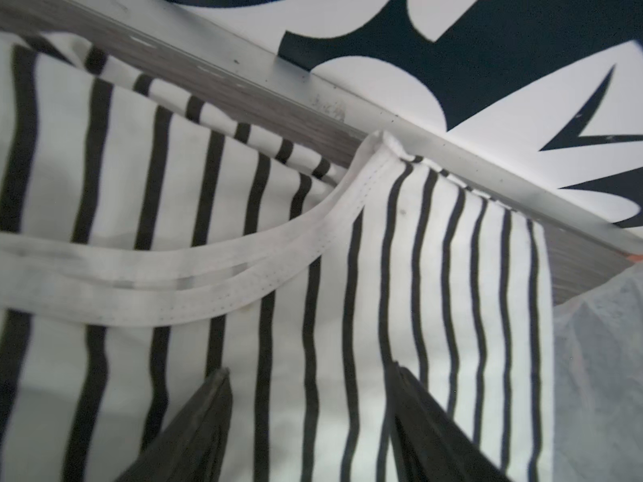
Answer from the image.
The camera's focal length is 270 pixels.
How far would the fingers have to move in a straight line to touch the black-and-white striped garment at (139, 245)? around 76 millimetres
